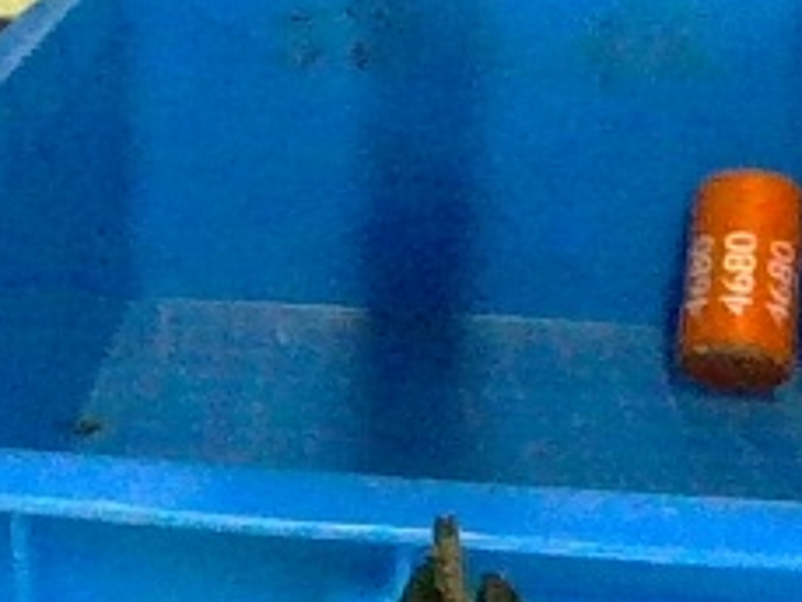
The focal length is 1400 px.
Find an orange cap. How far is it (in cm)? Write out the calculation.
Pixel: (744, 278)
Edge pixels: (733, 390), (748, 170)
Size in the image = sqrt((748 - 733)**2 + (390 - 170)**2) = 221 px
True size ~ 9.2 cm
Distance from the camera = focal length * true size / size in the image = 1400 * 9.2 / 221 = 58.3 cm
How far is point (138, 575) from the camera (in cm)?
19.5
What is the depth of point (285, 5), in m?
0.576
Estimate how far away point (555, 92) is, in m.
0.585
